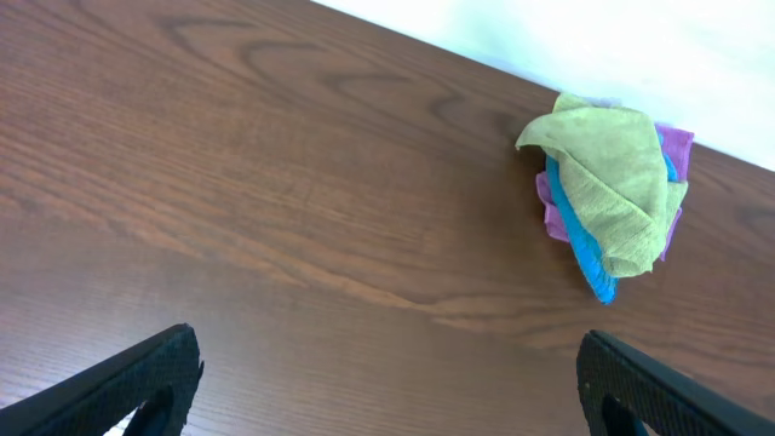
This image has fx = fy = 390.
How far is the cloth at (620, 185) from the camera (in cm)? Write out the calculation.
Physical size ≈ 23.4 cm
Edge pixels: (558, 98), (664, 246)
Apparent size = sqrt((664 - 558)^2 + (246 - 98)^2) = 182 px
Depth = focal length * physical size / apparent size = 390 * 23.4 / 182 = 50.1 cm
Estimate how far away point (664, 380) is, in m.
0.068
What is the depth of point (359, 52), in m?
0.502
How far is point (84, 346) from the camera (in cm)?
35.9
